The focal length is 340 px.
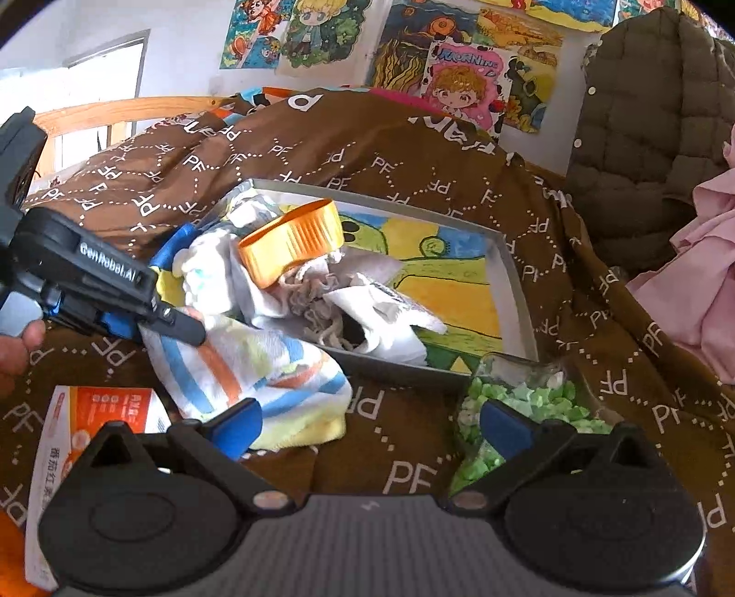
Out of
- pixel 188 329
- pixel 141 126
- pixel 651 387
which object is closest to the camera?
pixel 188 329

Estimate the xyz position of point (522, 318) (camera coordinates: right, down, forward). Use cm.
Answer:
(14.9, -0.2, 31.4)

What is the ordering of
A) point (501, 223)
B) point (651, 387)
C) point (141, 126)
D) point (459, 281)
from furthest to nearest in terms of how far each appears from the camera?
point (141, 126) > point (501, 223) > point (459, 281) > point (651, 387)

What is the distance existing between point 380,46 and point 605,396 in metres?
1.02

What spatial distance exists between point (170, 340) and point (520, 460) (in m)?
0.21

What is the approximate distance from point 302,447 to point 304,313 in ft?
0.37

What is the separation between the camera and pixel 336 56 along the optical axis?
0.80 meters

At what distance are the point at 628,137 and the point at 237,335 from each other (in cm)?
71.1

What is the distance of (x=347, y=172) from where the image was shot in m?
0.46

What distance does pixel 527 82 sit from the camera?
710mm

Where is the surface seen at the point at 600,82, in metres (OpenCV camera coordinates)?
(0.482, -0.502, 0.462)

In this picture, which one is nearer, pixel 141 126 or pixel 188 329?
pixel 188 329

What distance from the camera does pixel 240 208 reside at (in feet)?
0.91

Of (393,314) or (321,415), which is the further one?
(393,314)

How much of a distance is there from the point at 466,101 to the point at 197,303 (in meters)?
0.90

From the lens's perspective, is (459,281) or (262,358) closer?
(262,358)

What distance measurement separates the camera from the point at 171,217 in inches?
14.07

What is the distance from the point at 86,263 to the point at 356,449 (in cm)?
19.1

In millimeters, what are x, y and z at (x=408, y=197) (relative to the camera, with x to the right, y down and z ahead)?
(52, -172, 456)

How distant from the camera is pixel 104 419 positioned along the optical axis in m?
0.14

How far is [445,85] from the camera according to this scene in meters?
0.77

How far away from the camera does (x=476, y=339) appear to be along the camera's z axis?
1.049ft

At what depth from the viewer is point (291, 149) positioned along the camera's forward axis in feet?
1.54
